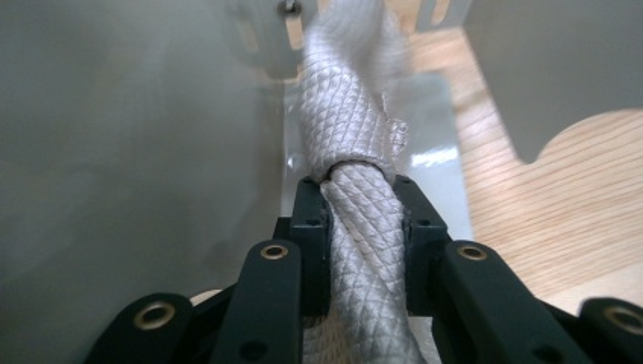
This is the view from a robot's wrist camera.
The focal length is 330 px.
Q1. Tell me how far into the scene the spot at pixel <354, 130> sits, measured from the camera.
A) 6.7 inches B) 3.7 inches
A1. B

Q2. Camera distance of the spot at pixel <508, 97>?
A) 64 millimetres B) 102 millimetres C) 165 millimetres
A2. C

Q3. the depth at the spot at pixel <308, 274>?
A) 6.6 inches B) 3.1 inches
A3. B

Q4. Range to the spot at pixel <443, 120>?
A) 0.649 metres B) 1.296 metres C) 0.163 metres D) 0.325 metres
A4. C

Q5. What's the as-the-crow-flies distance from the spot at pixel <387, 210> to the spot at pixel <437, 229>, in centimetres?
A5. 1.3 centimetres.

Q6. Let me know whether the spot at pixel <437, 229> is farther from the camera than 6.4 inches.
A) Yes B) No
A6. B

